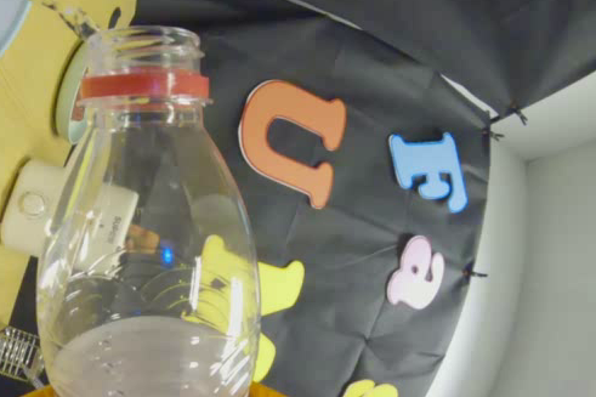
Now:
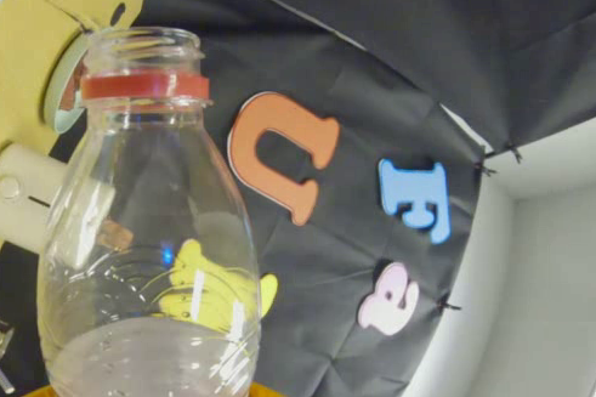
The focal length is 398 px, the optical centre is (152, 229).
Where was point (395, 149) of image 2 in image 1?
[402, 124]
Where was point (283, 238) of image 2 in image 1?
[304, 223]
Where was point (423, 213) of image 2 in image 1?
[438, 183]
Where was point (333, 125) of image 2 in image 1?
[339, 106]
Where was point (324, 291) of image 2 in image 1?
[351, 272]
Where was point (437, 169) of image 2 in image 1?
[446, 139]
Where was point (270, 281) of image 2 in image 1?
[295, 267]
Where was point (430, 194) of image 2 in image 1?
[442, 164]
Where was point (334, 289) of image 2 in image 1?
[360, 269]
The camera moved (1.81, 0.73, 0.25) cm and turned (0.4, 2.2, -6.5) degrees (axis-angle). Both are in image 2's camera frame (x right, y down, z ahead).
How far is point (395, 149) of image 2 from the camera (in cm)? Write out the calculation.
Match in image 1: (402, 124)
Lens distortion: too large to triangulate
Depth by eye ≈ 107.7 cm
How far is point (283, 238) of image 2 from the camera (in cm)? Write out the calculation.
Match in image 1: (304, 223)
Lens distortion: too large to triangulate
Depth by eye ≈ 95.4 cm
